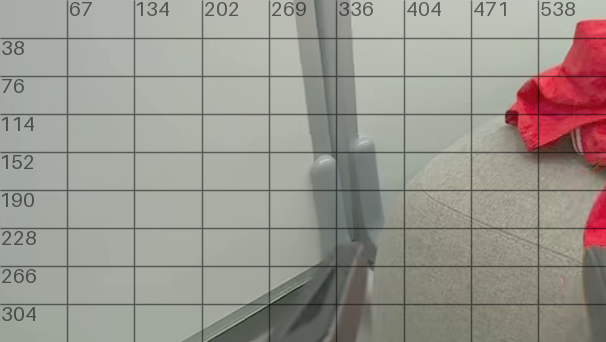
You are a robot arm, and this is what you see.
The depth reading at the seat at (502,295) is 36.5 cm.
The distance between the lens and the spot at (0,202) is 50.8 cm.
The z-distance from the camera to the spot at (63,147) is 52.7 cm.
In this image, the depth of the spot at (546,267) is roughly 34.5 cm.
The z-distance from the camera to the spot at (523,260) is 35.9 cm.
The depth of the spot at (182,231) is 61.8 cm.
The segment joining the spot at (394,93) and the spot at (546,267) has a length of 44.2 cm.
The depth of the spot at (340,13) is 66.3 cm.
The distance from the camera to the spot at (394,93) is 75.0 cm.
